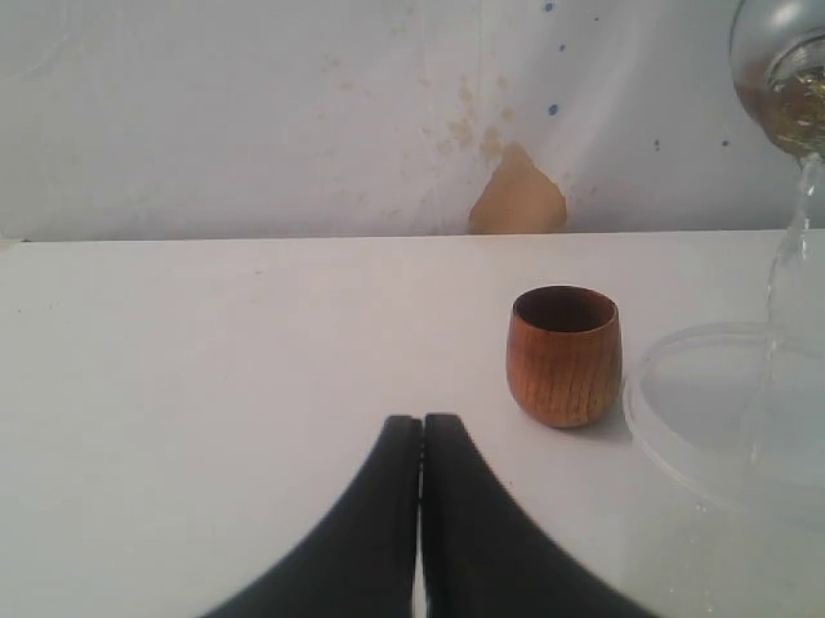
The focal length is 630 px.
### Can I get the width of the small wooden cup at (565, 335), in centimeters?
7.0 cm.

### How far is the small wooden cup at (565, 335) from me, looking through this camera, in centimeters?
37.8 cm.

